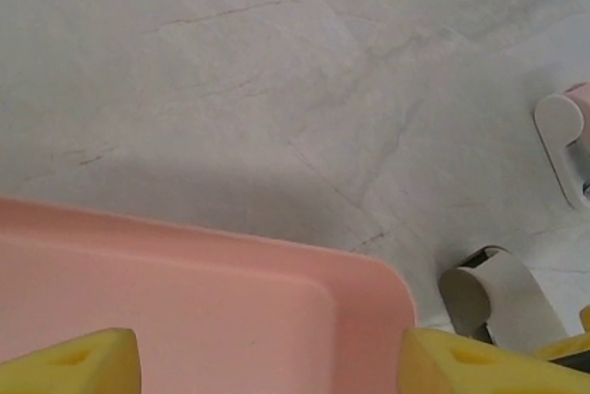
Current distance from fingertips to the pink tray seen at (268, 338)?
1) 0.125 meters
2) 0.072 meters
1)
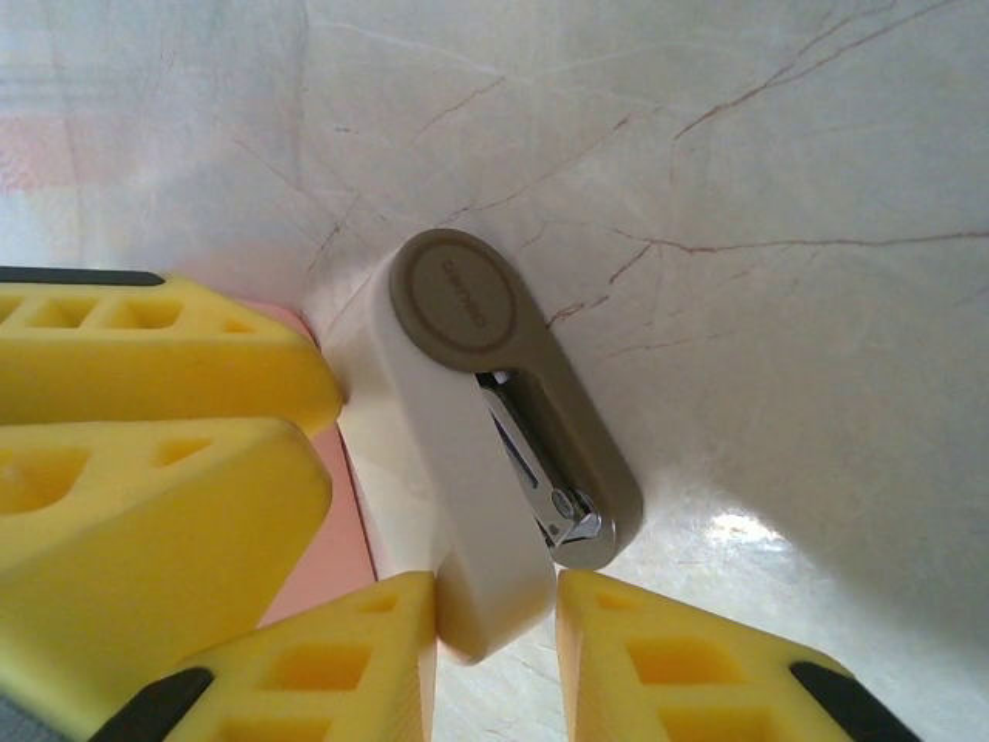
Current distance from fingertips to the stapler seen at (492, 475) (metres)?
0.020 meters
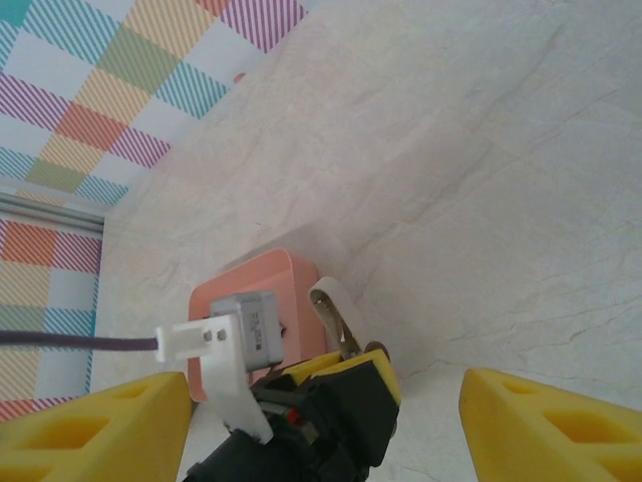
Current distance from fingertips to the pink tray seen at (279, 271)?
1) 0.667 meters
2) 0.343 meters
2)
